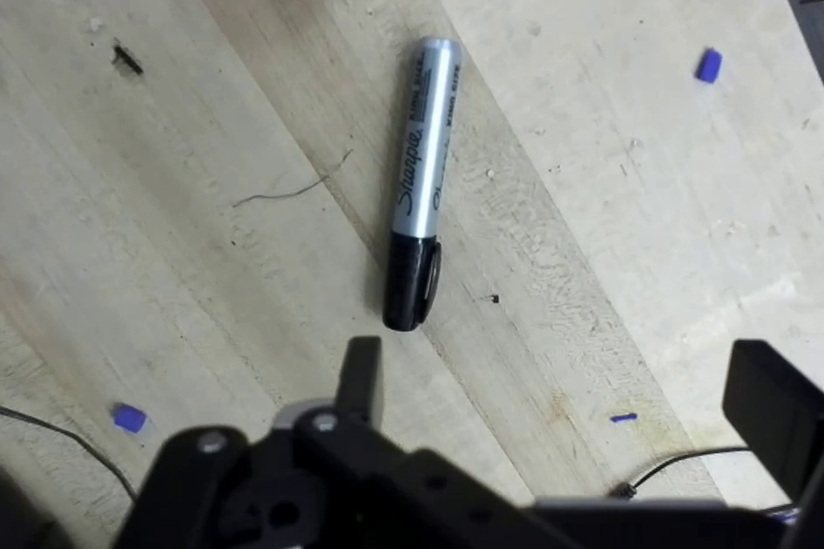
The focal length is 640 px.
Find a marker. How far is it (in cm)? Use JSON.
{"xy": [415, 247], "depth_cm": 30.6}
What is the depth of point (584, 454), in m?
0.36
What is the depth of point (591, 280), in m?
0.33
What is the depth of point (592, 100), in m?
0.31
